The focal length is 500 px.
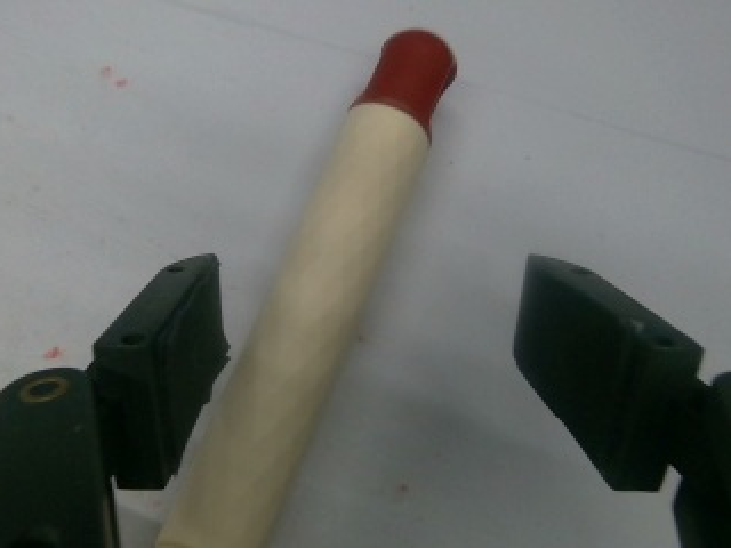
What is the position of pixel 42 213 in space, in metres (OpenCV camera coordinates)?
(-0.086, -0.016, 0.126)

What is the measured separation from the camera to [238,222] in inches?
5.24

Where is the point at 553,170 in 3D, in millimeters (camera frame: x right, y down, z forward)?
(56, -31, 152)

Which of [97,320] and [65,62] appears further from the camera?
[65,62]

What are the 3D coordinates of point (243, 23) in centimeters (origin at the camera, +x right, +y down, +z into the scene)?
(-3.9, -8.0, 15.5)

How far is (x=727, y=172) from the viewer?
160 mm

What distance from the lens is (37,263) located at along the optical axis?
0.399 feet

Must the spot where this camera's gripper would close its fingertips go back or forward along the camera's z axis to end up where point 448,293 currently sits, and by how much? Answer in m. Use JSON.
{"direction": "forward", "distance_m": 0.022}

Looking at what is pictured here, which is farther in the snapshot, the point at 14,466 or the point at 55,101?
the point at 55,101

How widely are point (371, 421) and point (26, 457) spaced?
3.17 inches

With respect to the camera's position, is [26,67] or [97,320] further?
[26,67]

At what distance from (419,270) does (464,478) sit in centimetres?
5.3

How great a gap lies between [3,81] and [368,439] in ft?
0.476

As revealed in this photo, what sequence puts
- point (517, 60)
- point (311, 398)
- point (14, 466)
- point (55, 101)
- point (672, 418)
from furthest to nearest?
point (517, 60), point (55, 101), point (311, 398), point (672, 418), point (14, 466)

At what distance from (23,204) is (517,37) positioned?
0.523 feet

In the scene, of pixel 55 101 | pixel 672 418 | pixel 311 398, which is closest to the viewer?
pixel 672 418

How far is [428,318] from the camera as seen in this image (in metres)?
0.132

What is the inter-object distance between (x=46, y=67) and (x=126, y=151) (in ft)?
0.129

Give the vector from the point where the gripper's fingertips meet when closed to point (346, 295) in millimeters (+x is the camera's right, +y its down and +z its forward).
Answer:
(-5, -1, 4)

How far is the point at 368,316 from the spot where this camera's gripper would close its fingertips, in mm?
17

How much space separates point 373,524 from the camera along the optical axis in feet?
0.373

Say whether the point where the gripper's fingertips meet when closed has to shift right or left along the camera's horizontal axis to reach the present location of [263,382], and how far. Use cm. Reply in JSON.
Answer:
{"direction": "left", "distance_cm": 2.3}

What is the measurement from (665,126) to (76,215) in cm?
17.9

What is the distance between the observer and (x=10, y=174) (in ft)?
0.422

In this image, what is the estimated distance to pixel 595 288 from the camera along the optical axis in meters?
0.084

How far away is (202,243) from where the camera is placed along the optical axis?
0.426 feet

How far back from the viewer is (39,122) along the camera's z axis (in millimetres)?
135
